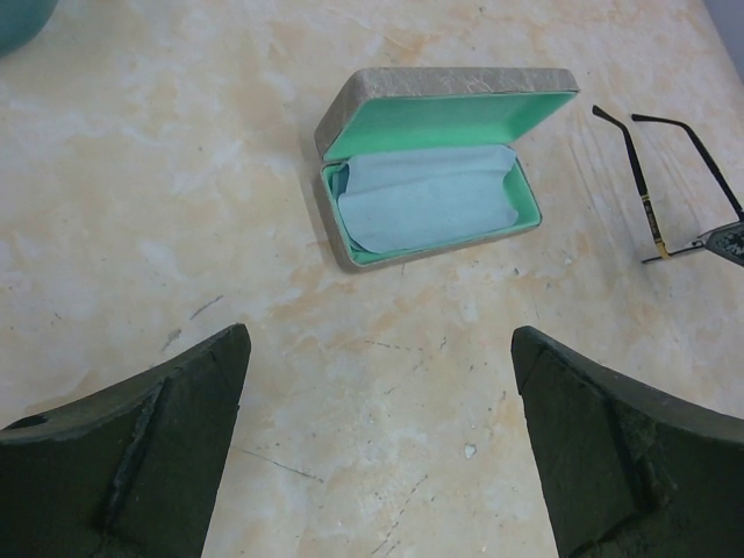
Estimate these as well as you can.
<question>Tell me the width of the light blue cloth at column 428, row 198 in the real world. (in millimeters) Use a full sentence.</question>
<answer>The real-world width of the light blue cloth at column 428, row 198 is close to 62 millimeters.</answer>
<question>Work out which of the light blue cloth at column 428, row 198 and the case at column 442, row 93 is closer to the camera. Use a full sentence.</question>
<answer>Checking the light blue cloth at column 428, row 198 against the case at column 442, row 93, the one with less depth is the case.</answer>
<question>So how far is the case at column 442, row 93 from the light blue cloth at column 428, row 198, in millimeters? Use a full sentence.</question>
<answer>The Euclidean distance from the case at column 442, row 93 to the light blue cloth at column 428, row 198 measures 85 millimeters.</answer>
